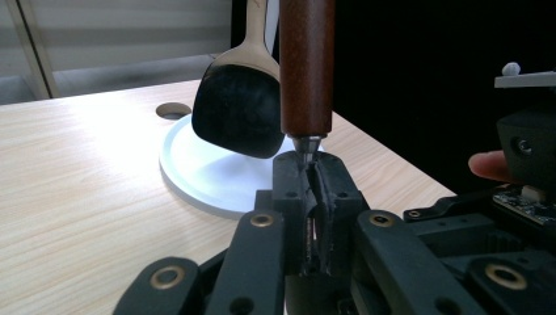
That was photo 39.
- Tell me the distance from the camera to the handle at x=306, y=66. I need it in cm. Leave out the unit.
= 9.6
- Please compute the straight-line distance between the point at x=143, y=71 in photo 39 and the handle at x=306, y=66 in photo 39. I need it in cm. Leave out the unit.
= 204.0
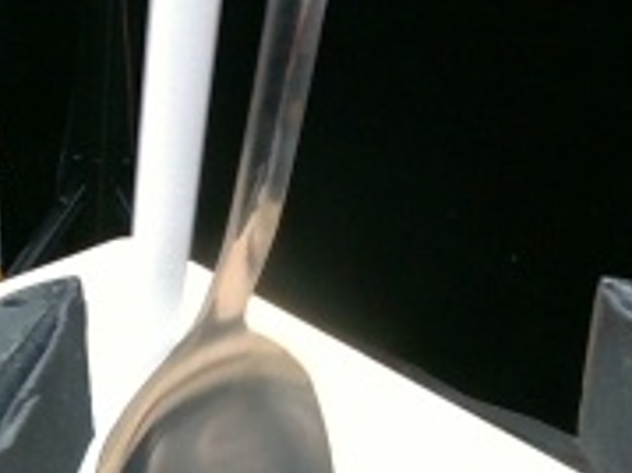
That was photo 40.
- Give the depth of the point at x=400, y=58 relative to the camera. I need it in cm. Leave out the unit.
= 95.8
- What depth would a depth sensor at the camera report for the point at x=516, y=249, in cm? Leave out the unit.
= 96.3
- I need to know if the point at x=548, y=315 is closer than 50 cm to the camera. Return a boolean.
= false
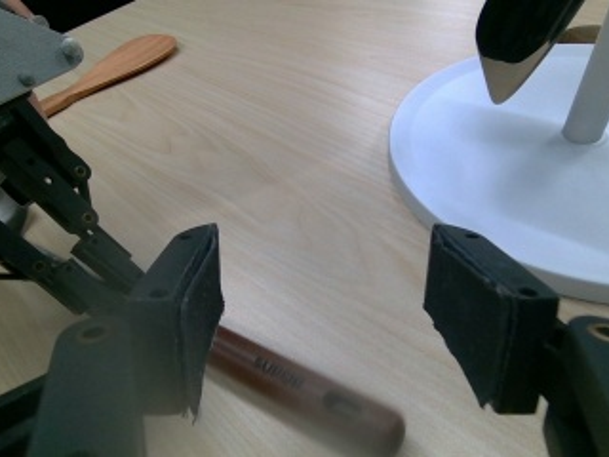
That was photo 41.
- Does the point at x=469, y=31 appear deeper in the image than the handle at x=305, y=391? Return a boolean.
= true
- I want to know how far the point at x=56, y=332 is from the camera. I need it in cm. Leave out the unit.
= 20.4
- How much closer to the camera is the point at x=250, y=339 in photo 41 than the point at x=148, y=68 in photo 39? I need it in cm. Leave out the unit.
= 171.5
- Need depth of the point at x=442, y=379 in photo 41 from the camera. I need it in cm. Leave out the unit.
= 16.3
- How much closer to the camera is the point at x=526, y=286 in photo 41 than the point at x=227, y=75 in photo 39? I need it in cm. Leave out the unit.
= 18.0
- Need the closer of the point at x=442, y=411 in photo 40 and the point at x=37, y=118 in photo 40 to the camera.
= point at x=442, y=411 in photo 40
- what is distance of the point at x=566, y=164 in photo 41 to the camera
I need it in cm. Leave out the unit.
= 21.7
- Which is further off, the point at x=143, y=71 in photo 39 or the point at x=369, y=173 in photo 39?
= point at x=143, y=71 in photo 39
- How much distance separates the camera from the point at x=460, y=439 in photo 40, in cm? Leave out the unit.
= 42.9
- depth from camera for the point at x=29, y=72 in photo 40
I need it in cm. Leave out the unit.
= 121.4
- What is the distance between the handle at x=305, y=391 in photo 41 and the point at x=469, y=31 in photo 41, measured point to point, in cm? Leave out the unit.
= 33.2
